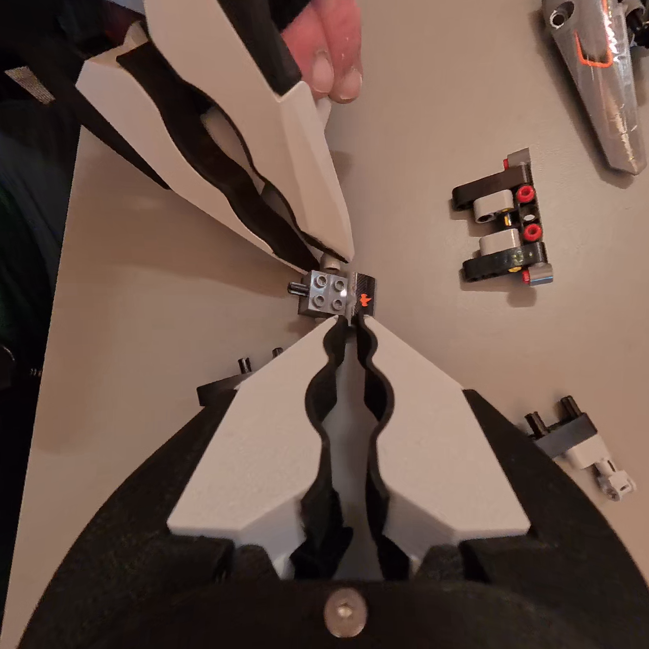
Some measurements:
What's the depth to the point at (372, 403)? Measure in cm.
approximately 10.8 cm
Give me the direct distance from the point at (647, 533) to the point at (25, 15). Measure in cm.
approximately 26.2 cm
Can you tell how far the point at (611, 362) is from the camera? Measure in cm.
approximately 13.7 cm
How far is the point at (387, 304) from the point at (372, 403)? Measure in cm.
approximately 6.6 cm
Report the depth value at the point at (620, 190). Measure in cm.
approximately 15.2 cm
Tell me which of the point at (287, 566) and the point at (25, 15) sits nearer to the lens.
the point at (25, 15)
